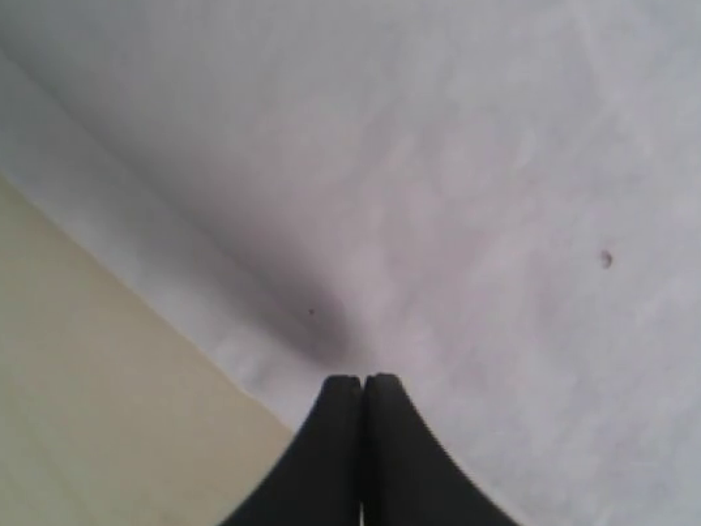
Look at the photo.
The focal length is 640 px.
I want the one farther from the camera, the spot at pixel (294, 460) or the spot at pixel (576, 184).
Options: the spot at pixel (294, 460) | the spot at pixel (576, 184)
the spot at pixel (576, 184)
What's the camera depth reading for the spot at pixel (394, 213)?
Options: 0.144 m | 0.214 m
0.144 m
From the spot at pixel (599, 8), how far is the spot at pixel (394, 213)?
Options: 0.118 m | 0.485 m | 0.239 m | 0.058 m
0.058 m
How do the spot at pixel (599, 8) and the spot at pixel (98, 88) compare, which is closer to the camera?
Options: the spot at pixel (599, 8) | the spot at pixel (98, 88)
the spot at pixel (599, 8)
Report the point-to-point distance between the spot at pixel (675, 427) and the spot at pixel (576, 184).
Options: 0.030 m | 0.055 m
0.055 m
